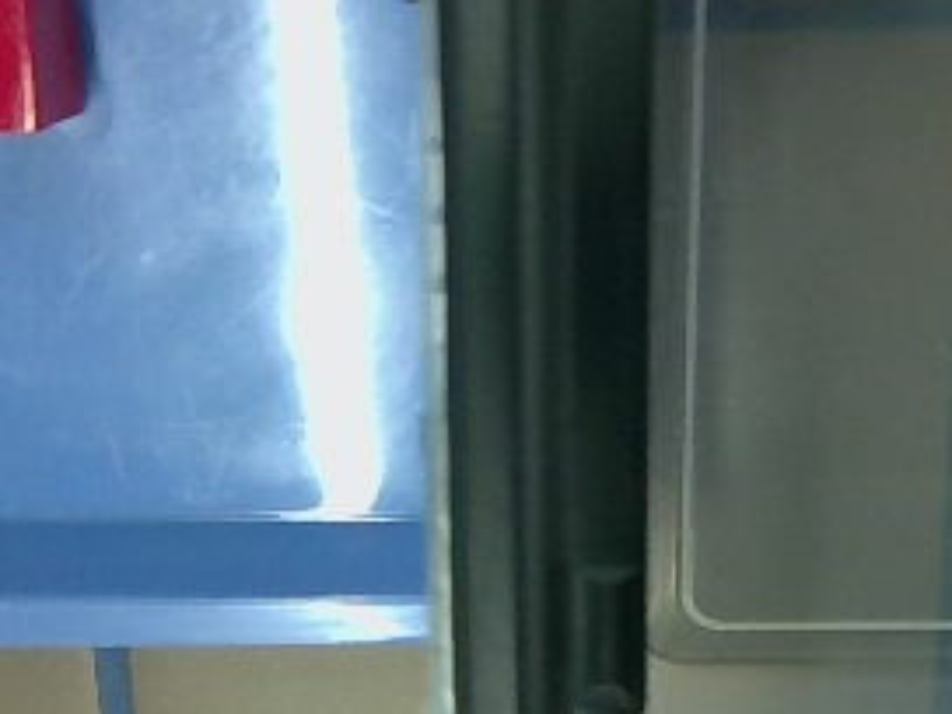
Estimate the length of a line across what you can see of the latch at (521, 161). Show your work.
Actual size ≈ 3.3 cm
Opposite edges: (433, 164), (650, 159)
Size in the image = √((650 − 433)² + (164 − 159)²) = 217 px
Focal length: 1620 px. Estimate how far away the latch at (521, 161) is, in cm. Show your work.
Depth = focal length × actual size / size in the image = 1620 × 3.3 / 217 = 24.6 cm
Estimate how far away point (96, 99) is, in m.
0.414
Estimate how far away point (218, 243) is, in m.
0.426
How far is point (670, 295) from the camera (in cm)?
43.2
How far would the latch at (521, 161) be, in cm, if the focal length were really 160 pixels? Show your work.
Depth = focal length × actual size / size in the image = 160 × 3.3 / 217 = 2.4 cm
